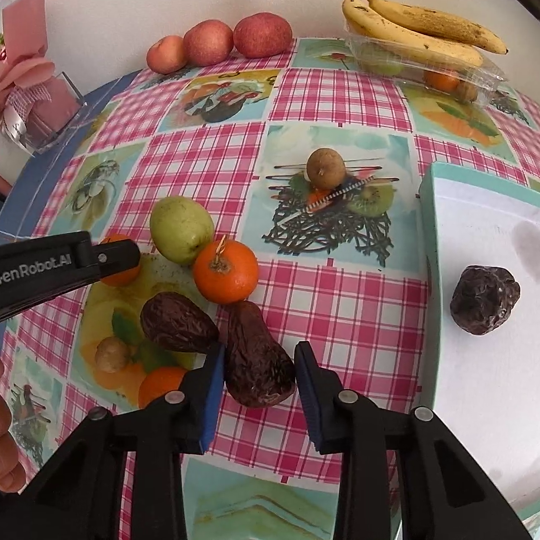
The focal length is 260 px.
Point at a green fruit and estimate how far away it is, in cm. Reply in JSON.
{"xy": [180, 226], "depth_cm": 13.5}
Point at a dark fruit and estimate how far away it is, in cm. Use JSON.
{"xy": [259, 374], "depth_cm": 9.9}
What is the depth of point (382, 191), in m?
0.15
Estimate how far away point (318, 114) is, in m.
0.17
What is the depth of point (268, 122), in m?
0.18
